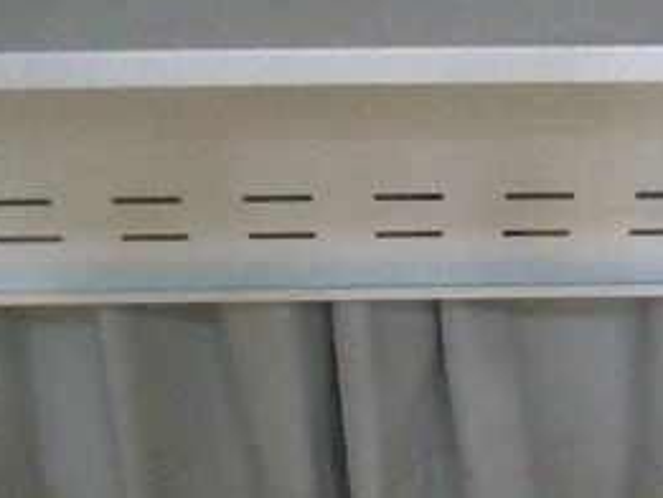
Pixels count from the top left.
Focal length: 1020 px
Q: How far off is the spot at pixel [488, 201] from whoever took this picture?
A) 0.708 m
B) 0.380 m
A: A)
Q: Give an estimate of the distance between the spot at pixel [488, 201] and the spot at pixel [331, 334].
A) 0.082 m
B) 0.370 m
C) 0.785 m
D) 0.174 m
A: D)
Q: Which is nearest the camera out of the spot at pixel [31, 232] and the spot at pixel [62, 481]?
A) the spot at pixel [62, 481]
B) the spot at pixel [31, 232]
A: B)
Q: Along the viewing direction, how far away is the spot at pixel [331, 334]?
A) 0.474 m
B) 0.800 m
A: B)
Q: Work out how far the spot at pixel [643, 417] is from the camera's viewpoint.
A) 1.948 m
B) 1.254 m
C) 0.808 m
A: C)
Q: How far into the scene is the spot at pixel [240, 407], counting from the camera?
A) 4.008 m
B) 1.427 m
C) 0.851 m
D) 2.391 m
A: C)
